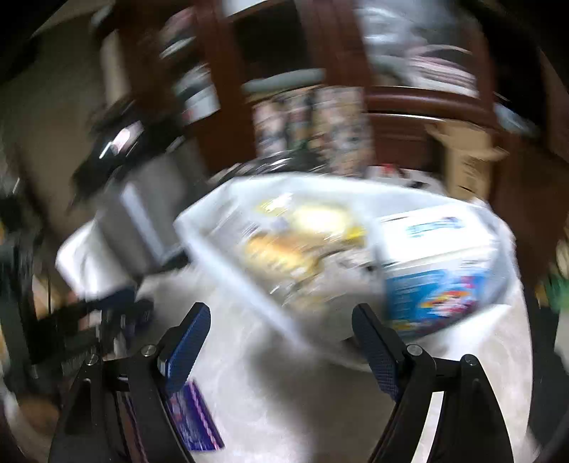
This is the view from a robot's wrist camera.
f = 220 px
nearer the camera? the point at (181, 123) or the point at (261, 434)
the point at (261, 434)
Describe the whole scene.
Two black gripper fingers reach in from the bottom towards a white bin on a pale table, which holds a blue and white box and some yellow and orange items. A grey, cylinder-like object with a dark top stands to the left. Behind the table is dark wooden furniture with glass panels, with a brown cardboard box in front of it.
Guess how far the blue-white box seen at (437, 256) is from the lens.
approx. 4.3 in
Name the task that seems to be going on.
Picking items from a bin
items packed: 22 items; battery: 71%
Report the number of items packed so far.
22 items have been packed so far.
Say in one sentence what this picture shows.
A blurry view from behind a black two-fingered gripper shows a white bin holding a blue and white box and some yellowish items on a light tabletop.
